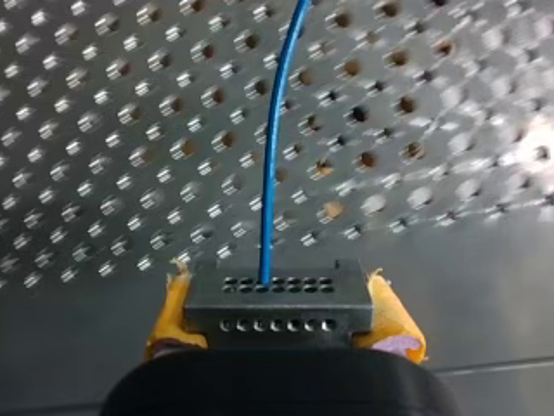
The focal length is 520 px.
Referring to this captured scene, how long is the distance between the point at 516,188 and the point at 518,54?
0.177ft

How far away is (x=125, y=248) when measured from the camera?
0.249 meters

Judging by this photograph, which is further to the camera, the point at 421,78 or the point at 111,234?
the point at 111,234

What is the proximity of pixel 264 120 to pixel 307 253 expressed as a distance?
63 mm

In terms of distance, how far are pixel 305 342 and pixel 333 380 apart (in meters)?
0.034

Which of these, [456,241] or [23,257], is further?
[23,257]

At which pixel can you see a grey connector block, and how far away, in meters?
(281, 304), 0.109 meters

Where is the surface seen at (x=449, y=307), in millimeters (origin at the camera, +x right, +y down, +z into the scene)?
(76, 44, 231)

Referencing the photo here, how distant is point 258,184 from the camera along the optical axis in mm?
235

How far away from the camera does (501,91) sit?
21.7 centimetres

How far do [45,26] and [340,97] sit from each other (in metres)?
0.137

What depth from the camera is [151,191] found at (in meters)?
0.243

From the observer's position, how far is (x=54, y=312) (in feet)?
0.843

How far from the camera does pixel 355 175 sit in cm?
22.9

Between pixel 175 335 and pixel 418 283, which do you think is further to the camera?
pixel 418 283

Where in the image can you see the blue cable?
(272, 174)

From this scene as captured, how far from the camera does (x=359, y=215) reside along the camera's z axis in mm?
231

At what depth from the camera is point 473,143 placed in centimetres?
22.1

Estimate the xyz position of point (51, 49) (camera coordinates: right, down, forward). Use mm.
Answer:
(-103, -72, 239)
